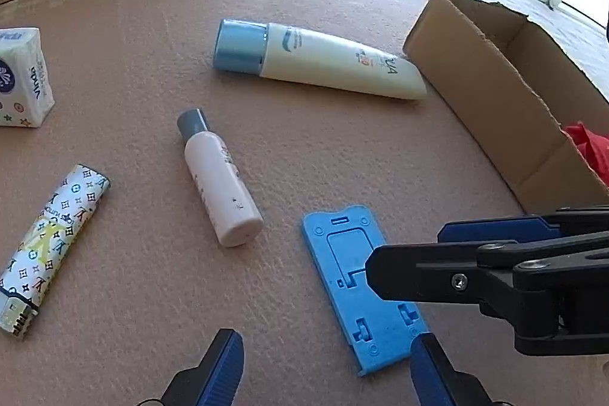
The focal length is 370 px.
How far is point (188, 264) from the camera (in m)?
0.147
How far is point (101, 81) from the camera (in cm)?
17.5
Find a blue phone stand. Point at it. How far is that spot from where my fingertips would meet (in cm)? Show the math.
Where the fingertips would meet: pixel (326, 336), depth ≈ 13.1 cm
Blue phone stand: pixel (355, 287), depth ≈ 15.9 cm
Forward = object depth - fingertip depth = 15.9 - 13.1 = 2.8 cm
Right of the fingertips ≈ 1.3 cm
Down from the fingertips ≈ -1.4 cm
Straight-line distance = √(forward² + right² + down²) = √(2.8² + 1.3² + (-1.4)²) = 3.4 cm
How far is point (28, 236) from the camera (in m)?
0.117
